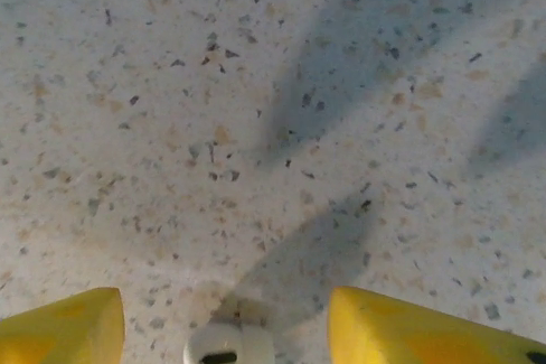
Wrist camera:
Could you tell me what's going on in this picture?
Two yellow gripper fingers reach over a pale speckled surface marked by shadows, with a small rounded white object between them at the bottom edge.
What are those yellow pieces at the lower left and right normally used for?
They are gripper fingers, used for grasping and picking things up.
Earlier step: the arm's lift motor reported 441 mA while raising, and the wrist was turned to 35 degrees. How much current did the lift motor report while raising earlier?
The lift motor reported 441 mA.
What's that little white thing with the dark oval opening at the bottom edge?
It looks like a white earbud, partly cut off by the edge of the photo.
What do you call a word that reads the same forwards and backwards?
It is called a palindrome.
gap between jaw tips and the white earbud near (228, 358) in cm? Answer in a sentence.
The distance from the fingertips to the white earbud near (228, 358) is 2.2 cm.
